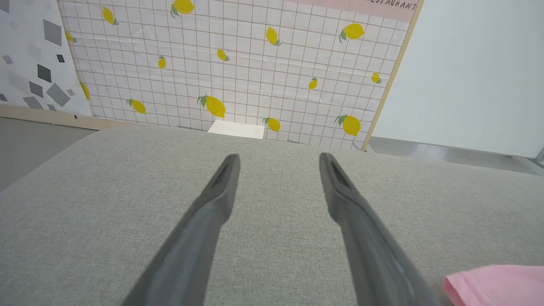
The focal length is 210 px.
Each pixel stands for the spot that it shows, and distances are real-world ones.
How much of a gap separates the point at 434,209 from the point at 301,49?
648mm

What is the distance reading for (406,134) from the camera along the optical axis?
3.556 feet

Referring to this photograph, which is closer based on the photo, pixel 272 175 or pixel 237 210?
pixel 237 210

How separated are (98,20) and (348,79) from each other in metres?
0.94

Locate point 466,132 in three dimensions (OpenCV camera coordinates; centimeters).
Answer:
(104.2, -6.5, 105.9)

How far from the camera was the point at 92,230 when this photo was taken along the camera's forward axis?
0.653ft

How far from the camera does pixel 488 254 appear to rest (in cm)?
22.1

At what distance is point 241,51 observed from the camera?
0.76 metres

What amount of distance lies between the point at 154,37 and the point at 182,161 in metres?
0.66

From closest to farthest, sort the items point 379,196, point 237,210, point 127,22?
point 237,210, point 379,196, point 127,22

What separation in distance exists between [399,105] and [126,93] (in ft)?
4.10

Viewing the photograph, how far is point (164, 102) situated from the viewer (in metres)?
0.88

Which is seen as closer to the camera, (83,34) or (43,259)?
(43,259)

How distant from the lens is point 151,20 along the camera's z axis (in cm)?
71.2

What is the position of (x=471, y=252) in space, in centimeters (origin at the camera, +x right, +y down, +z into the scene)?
(22.8, 12.2, 22.1)

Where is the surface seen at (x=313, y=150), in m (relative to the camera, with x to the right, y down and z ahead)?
(0.082, 0.010, 0.396)

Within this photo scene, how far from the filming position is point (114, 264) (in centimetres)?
17.4

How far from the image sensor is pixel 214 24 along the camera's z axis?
0.71 meters

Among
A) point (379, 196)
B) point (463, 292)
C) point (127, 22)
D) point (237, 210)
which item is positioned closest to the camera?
point (463, 292)

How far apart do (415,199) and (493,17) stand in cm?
106.1

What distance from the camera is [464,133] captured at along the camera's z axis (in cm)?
106.5

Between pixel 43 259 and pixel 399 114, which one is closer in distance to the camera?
pixel 43 259

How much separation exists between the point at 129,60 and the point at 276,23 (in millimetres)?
580
